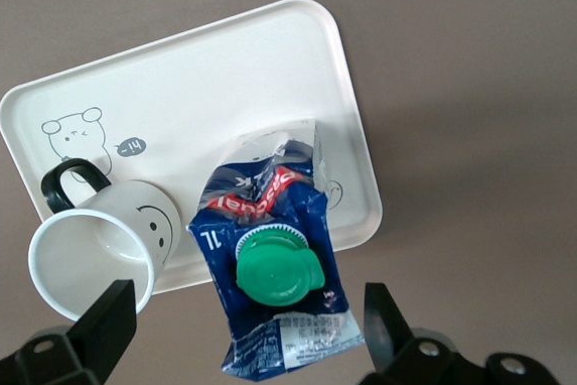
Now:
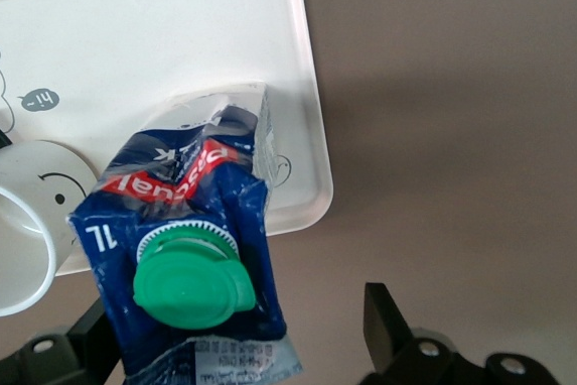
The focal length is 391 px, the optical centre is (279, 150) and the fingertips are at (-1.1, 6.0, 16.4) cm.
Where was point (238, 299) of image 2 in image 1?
[312, 279]
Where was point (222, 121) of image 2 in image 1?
[286, 152]
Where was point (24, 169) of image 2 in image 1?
[125, 203]
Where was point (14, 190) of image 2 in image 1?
[121, 219]
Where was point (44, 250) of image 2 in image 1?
[139, 271]
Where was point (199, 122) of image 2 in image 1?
[267, 155]
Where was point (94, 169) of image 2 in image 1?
[175, 202]
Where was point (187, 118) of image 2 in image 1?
[257, 152]
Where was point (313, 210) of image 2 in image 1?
[366, 228]
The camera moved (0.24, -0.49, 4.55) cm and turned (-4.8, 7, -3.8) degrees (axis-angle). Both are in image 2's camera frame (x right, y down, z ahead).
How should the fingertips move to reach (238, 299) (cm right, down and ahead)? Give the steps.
In image 1: (312, 279)
Lens distortion: small
Without the rotation = (312, 279) rotated by (4.8, -7, 3.8) degrees = (257, 244)
Shift in y = 244 - 299 = -55 px
Pixels from centre = 244 - 150 = 94 px
Depth = (focal length · move down - pixels from centre · move ahead) / shift = (391 · (-0.49) - 94 · 4.55) / (-55) = (-191.59 - 427.7) / (-55) = -619.29 / (-55) = 11.3 cm
Right of the camera = (x - centre x) · depth / focal length = (238 - 279) · 11.3 / 391 = -1.2 cm
Down from the camera = (y - centre y) · depth / focal length = (299 - 150) · 11.3 / 391 = 4.3 cm
From the fingertips = (right, down, depth) - fingertips = (-1.2, 4.3, 11.3) - (-1.1, 6.0, 16.4) = (-0.1, -1.7, -5.1) cm
Is that point where the fingertips would close? no
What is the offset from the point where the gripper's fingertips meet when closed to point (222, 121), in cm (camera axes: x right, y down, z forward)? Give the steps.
In image 1: (286, 152)
Lens distortion: small
Without the rotation = (286, 152) rotated by (4.8, -7, 3.8) degrees = (239, 118)
Shift in x = 239 - 222 = 17 px
Pixels from centre = 239 - 279 = -40 px
Depth = (focal length · move right - pixels from centre · move ahead) / shift = (391 · 0.24 - (-40) · 4.55) / 17 = (93.84 - (-182)) / 17 = 275.84 / 17 = 16.2 cm
Right of the camera = (x - centre x) · depth / focal length = (222 - 279) · 16.2 / 391 = -2.4 cm
Down from the camera = (y - centre y) · depth / focal length = (121 - 150) · 16.2 / 391 = -1.2 cm
From the fingertips = (right, down, depth) - fingertips = (-2.4, -1.2, 16.2) - (-1.1, 6.0, 16.4) = (-1.3, -7.2, -0.2) cm
Is that point where the fingertips would close? no
